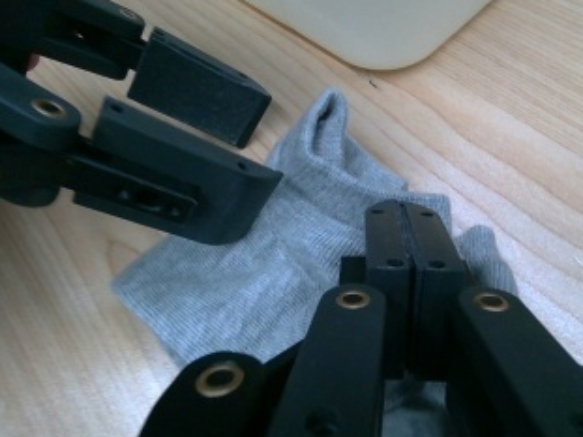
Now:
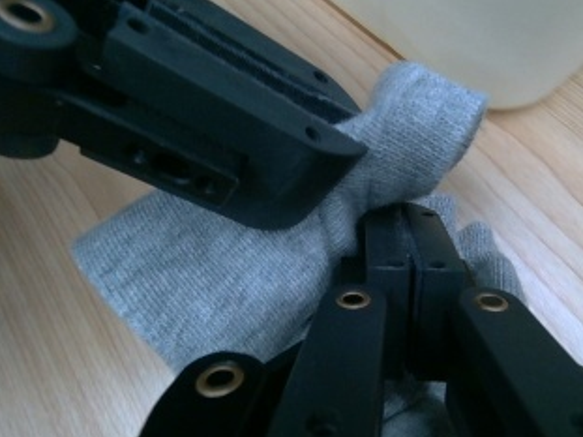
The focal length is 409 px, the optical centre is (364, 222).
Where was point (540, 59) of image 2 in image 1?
[411, 17]
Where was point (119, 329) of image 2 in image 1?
[54, 289]
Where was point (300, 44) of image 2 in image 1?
[217, 38]
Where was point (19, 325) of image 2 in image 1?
out of view
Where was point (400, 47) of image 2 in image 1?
[301, 28]
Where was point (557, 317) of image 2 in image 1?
hidden
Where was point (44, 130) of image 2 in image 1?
on the gripper
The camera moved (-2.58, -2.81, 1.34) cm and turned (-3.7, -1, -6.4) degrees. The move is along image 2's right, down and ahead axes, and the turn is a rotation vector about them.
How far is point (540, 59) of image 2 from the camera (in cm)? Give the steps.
In image 1: (411, 17)
Lens distortion: small
Without the rotation = (411, 17) rotated by (3.7, 1, 6.4) degrees = (445, -10)
Shift in x = 445 − 540 = -95 px
Pixels from centre = 445 − 364 = 81 px
Depth = (focal length × move right − pixels from centre × move ahead) / shift = (409 × (-2.58) − 81 × 1.34) / (-95) = (-1055.22 − 108.54) / (-95) = -1163.76 / (-95) = 12.3 cm
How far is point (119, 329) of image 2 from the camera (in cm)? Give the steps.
In image 1: (54, 289)
Lens distortion: small
Without the rotation = (54, 289) rotated by (3.7, 1, 6.4) degrees = (63, 228)
Shift in y = 228 − 329 = -101 px
Pixels from centre = 228 − 222 = 6 px
Depth = (focal length × move down − pixels from centre × move ahead) / shift = (409 × (-2.81) − 6 × 1.34) / (-101) = (-1149.29 − 8.04) / (-101) = -1157.33 / (-101) = 11.5 cm
